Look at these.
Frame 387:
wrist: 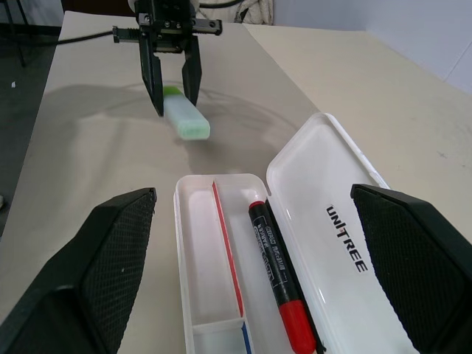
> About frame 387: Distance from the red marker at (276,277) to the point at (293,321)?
about 3 cm
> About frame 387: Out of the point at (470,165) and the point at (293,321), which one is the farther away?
the point at (470,165)
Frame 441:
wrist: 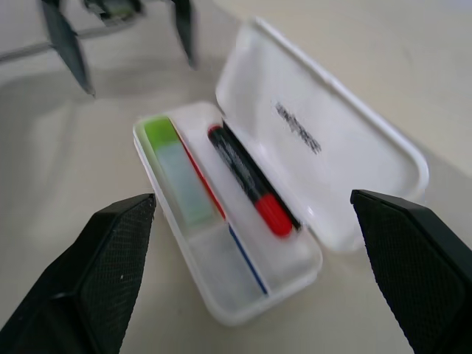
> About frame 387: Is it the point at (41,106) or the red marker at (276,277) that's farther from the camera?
the point at (41,106)
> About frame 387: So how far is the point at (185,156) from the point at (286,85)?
about 24 cm
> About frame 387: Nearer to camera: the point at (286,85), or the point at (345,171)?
the point at (345,171)
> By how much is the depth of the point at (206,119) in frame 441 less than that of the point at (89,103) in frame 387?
7 cm
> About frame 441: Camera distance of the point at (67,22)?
about 19 cm
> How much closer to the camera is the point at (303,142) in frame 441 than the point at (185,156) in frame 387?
10 cm
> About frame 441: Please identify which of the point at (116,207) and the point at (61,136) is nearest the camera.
the point at (116,207)
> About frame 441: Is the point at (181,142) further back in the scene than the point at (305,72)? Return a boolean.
true
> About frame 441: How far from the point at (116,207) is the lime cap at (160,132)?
about 20 cm
